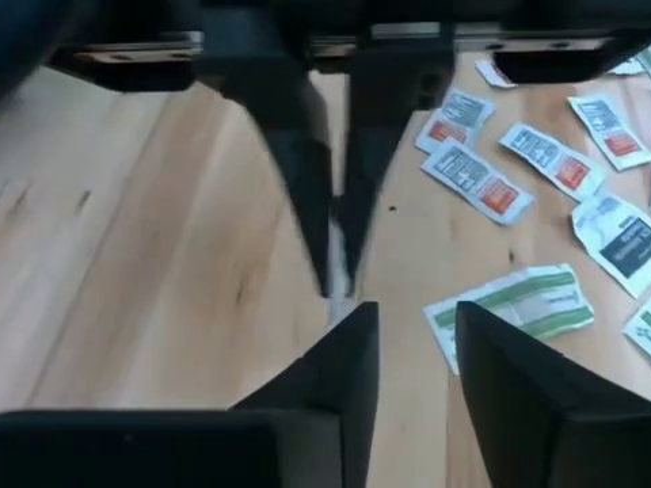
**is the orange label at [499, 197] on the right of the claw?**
Yes.

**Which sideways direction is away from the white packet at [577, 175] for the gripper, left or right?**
Left.

